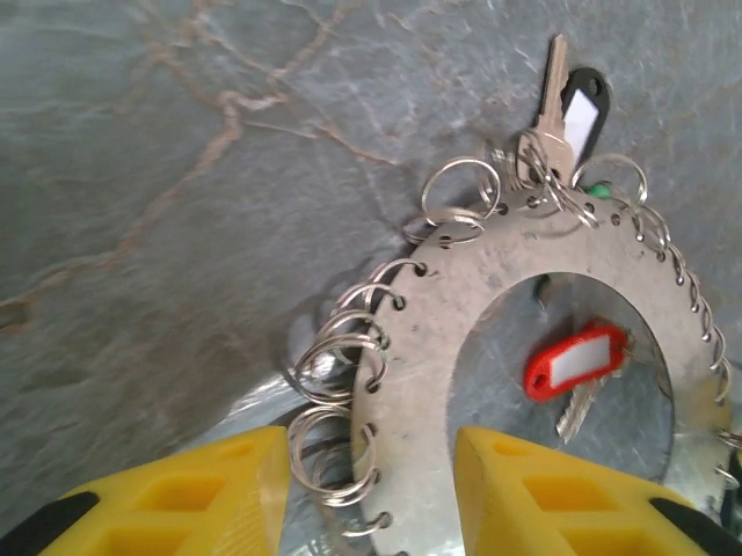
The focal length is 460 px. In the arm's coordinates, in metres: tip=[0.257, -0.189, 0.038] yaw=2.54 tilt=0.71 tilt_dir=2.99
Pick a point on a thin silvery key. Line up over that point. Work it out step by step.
Thin silvery key: at (550, 122)
Where the gripper would land: (304, 402)
Offset right in the picture ≈ 0.095 m
Offset up in the picture ≈ 0.076 m
Picture right, in the arm's axes = (cos(yaw), sin(yaw)) = (cos(2.54), sin(2.54)) = (-0.824, 0.566)
Picture up, in the arm's axes = (-sin(yaw), cos(yaw)) = (-0.566, -0.824)
Move = offset right × picture right + offset up × picture up = 0.095 × (-0.824, 0.566) + 0.076 × (-0.566, -0.824) = (-0.121, -0.009) m
New position = tip + move = (0.257, -0.189) + (-0.121, -0.009) = (0.136, -0.198) m
Length of the move = √((-0.121)² + (-0.009)²) = 0.121 m
Lined up before the move (within 0.02 m)? 0.121 ≥ 0.02, so no
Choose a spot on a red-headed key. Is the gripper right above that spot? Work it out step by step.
Red-headed key: at (591, 353)
Where the gripper would land: (304, 402)
Offset right in the picture ≈ 0.121 m
Offset up in the picture ≈ -0.010 m (as if seen from straight overhead; perspective puts the point's pixel above the landing spot)
Picture right, in the arm's axes = (cos(yaw), sin(yaw)) = (cos(2.54), sin(2.54)) = (-0.824, 0.566)
Picture up, in the arm's axes = (-sin(yaw), cos(yaw)) = (-0.566, -0.824)
Move = offset right × picture right + offset up × picture up = 0.121 × (-0.824, 0.566) + (-0.010) × (-0.566, -0.824) = (-0.094, 0.077) m
New position = tip + move = (0.257, -0.189) + (-0.094, 0.077) = (0.163, -0.112) m
Length of the move = √((-0.094)² + 0.077²) = 0.122 m
Lined up (within 0.02 m)? 0.122 ≥ 0.02, so no
